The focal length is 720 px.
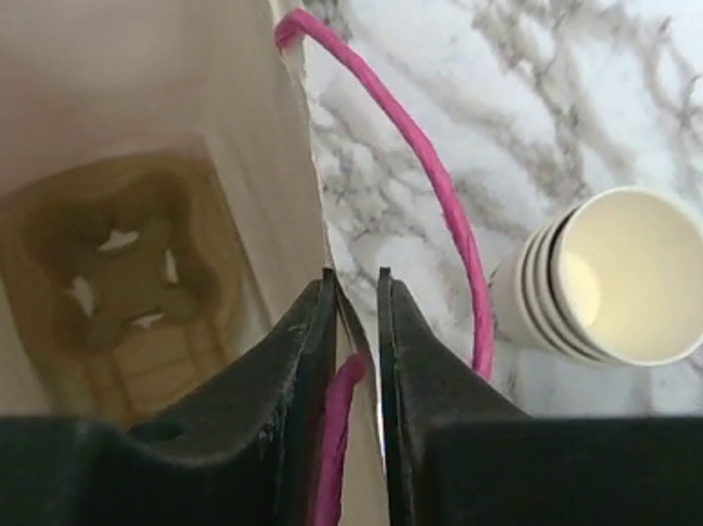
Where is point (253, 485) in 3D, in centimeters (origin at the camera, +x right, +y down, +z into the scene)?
(-0.9, 2.0, 6.6)

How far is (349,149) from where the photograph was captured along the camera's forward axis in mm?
506

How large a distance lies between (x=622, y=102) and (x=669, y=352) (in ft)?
0.852

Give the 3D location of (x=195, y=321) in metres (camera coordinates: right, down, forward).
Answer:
(-0.077, 0.029, 0.362)

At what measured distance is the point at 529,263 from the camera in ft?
1.254

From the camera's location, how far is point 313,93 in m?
0.509

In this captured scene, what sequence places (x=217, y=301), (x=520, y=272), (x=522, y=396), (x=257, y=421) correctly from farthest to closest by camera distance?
(x=522, y=396), (x=520, y=272), (x=217, y=301), (x=257, y=421)

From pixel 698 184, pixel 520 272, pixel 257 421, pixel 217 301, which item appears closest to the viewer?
pixel 257 421

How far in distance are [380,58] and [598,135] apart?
0.578 ft

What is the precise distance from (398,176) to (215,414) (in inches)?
17.07

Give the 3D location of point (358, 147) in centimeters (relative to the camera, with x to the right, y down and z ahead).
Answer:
(0.5, -8.3, 50.7)

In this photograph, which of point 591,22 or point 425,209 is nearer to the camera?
point 425,209

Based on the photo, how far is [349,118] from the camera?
509 mm

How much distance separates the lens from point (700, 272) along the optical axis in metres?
0.359

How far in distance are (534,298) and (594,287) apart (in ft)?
0.261

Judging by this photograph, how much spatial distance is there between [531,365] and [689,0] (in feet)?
1.081

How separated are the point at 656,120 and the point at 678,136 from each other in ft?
0.070

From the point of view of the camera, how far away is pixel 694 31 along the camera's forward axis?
1.814 ft

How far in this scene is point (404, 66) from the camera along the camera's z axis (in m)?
0.519

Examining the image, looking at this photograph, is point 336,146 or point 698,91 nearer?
point 336,146

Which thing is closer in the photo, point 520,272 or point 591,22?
point 520,272

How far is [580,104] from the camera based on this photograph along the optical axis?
532 mm

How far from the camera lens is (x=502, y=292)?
435 mm
